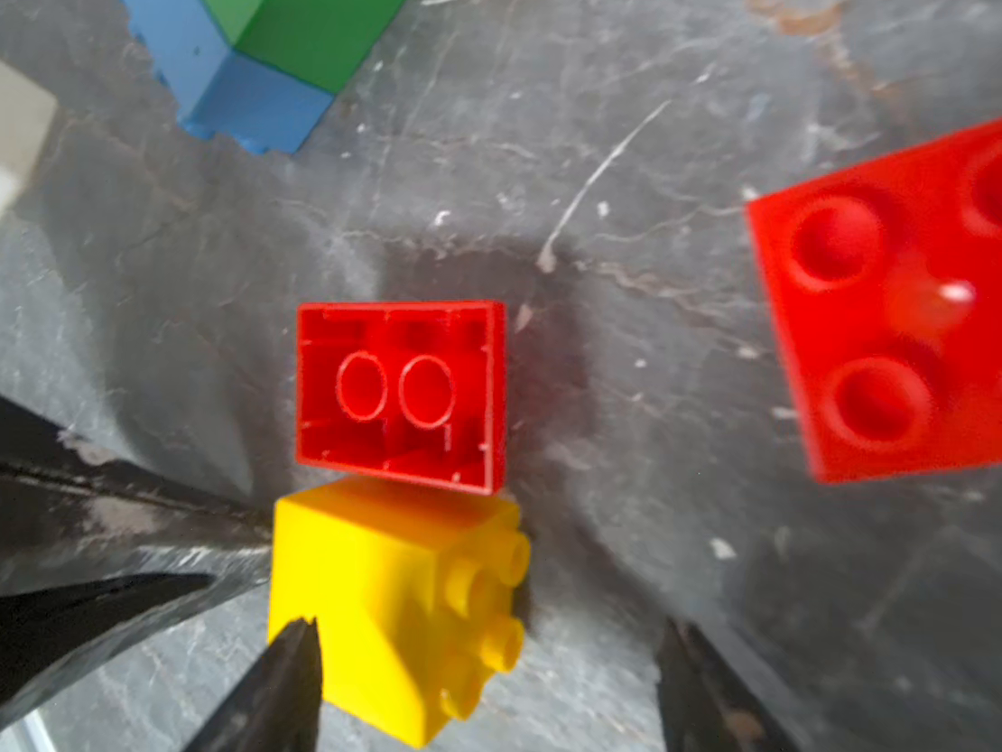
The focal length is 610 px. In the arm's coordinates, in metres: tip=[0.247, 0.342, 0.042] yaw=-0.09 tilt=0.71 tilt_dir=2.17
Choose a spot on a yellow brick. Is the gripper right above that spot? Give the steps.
Yellow brick: at (385, 597)
Where the gripper would land: (573, 585)
Offset right in the image ≈ -0.021 m
Offset up in the image ≈ 0.004 m
Image right, in the arm's axes = (cos(yaw), sin(yaw)) = (cos(-0.09), sin(-0.09)) = (0.996, -0.090)
Image up, in the arm's axes = (-sin(yaw), cos(yaw)) = (0.090, 0.996)
Move = offset right × image right + offset up × image up = -0.021 × (0.996, -0.090) + 0.004 × (0.090, 0.996) = (-0.021, 0.006) m
New position = tip + move = (0.247, 0.342) + (-0.021, 0.006) = (0.226, 0.348) m
Distance to move = √((-0.021)² + 0.006²) = 0.022 m
Lined up (within 0.02 m)? 0.022 ≥ 0.02, so no
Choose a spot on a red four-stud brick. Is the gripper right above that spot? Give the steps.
Red four-stud brick: at (965, 296)
Where the gripper would land: (573, 585)
Offset right in the image ≈ 0.058 m
Offset up in the image ≈ 0.049 m
Image right, in the arm's axes = (cos(yaw), sin(yaw)) = (cos(-0.09), sin(-0.09)) = (0.996, -0.090)
Image up, in the arm's axes = (-sin(yaw), cos(yaw)) = (0.090, 0.996)
Move = offset right × image right + offset up × image up = 0.058 × (0.996, -0.090) + 0.049 × (0.090, 0.996) = (0.062, 0.044) m
New position = tip + move = (0.247, 0.342) + (0.062, 0.044) = (0.309, 0.386) m
Distance to move = √(0.062² + 0.044²) = 0.076 m
Lined up (within 0.02 m)? 0.076 ≥ 0.02, so no
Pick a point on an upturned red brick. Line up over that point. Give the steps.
Upturned red brick: at (403, 394)
Where the gripper would land: (573, 585)
Offset right in the image ≈ -0.025 m
Offset up in the image ≈ 0.036 m
Image right, in the arm's axes = (cos(yaw), sin(yaw)) = (cos(-0.09), sin(-0.09)) = (0.996, -0.090)
Image up, in the arm's axes = (-sin(yaw), cos(yaw)) = (0.090, 0.996)
Move = offset right × image right + offset up × image up = -0.025 × (0.996, -0.090) + 0.036 × (0.090, 0.996) = (-0.022, 0.038) m
New position = tip + move = (0.247, 0.342) + (-0.022, 0.038) = (0.225, 0.380) m
Distance to move = √((-0.022)² + 0.038²) = 0.044 m
Already lined up (within 0.02 m)? 0.044 ≥ 0.02, so no
